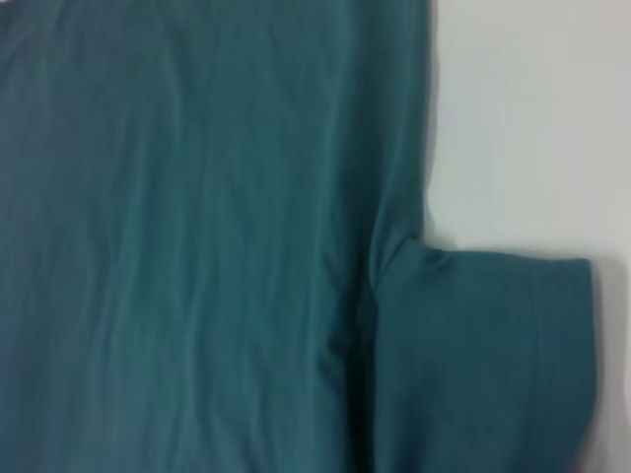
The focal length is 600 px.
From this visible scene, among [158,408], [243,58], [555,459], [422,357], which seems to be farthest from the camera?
[243,58]

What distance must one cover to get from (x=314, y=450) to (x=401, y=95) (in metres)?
0.173

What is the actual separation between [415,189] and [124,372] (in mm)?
208

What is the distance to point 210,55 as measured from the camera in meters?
0.416

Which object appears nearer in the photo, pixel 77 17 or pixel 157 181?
pixel 157 181

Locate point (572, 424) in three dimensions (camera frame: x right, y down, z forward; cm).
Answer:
(8.6, 6.3, 20.6)

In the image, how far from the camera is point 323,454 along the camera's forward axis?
10.01 inches

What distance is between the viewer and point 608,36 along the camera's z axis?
0.246m

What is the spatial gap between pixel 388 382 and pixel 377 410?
1.2 cm

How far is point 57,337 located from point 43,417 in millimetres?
53

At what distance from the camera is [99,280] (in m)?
0.407

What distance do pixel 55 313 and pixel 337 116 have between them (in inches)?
9.99

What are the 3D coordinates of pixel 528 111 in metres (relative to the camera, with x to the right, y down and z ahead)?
(0.088, -0.054, 0.256)

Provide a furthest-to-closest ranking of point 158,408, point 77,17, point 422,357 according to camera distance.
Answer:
point 77,17, point 158,408, point 422,357

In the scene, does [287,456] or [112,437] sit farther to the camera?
[112,437]

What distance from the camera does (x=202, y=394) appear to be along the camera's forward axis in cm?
31.3

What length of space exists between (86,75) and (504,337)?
44.0 cm

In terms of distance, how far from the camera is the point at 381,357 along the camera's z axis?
256 millimetres

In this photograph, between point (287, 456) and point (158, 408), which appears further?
point (158, 408)

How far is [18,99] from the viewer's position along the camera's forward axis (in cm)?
59.7

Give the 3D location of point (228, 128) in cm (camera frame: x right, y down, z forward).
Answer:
(-5.8, -6.9, 37.6)

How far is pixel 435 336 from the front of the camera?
0.246 m

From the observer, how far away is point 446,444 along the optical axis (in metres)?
0.231
